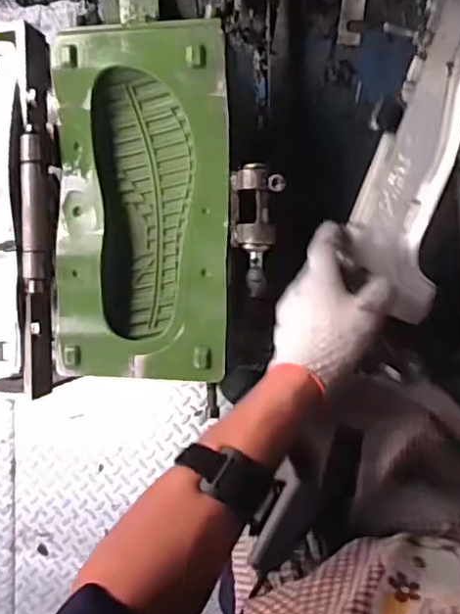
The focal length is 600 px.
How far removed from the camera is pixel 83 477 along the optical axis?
5.495 ft

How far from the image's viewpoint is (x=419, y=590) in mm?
356

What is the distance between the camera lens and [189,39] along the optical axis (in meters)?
0.553

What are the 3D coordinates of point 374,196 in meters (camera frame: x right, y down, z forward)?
(0.134, -0.103, 0.549)

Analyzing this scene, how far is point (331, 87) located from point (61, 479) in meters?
1.363

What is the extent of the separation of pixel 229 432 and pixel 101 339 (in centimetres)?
22.1

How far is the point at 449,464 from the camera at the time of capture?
602 millimetres

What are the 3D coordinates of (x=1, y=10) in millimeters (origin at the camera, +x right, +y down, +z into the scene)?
(-296, -385, 794)

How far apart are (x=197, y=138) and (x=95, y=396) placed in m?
1.182

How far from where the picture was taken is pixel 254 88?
71.7 centimetres

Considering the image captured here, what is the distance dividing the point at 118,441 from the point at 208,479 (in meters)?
1.282

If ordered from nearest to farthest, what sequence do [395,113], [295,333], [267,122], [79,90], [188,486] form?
[188,486]
[295,333]
[395,113]
[79,90]
[267,122]

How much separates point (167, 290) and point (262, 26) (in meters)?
0.346

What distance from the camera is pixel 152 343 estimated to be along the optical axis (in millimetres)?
604

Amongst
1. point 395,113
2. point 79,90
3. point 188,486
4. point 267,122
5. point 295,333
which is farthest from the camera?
point 267,122

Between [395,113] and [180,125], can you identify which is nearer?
[395,113]

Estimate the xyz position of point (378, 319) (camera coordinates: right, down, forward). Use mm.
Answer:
(116, 10, 465)

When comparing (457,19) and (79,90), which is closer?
(457,19)

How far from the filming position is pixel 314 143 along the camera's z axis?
2.385 feet

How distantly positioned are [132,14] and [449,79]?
30.1 cm

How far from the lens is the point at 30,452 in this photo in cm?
169.3

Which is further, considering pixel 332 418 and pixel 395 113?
pixel 332 418

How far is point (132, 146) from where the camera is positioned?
0.617m
